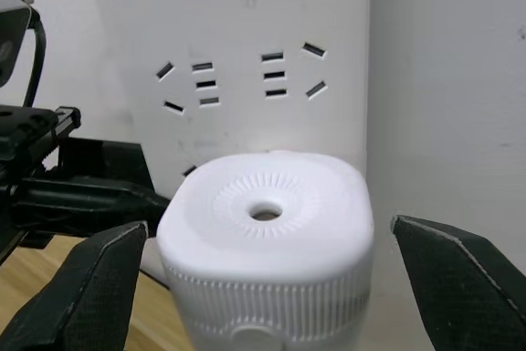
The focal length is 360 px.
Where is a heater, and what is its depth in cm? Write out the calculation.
Pixel: (268, 223)
Opposite edges: (167, 282), (370, 282)
Size in pixels = 370 − 167 = 203 px
Real size ≈ 5.2 cm
Distance from the camera = focal length × real size ÷ size in pixels = 360 × 5.2 ÷ 203 = 9.2 cm
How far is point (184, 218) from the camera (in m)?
0.10
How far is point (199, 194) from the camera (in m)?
0.11
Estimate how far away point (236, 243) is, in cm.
8.8
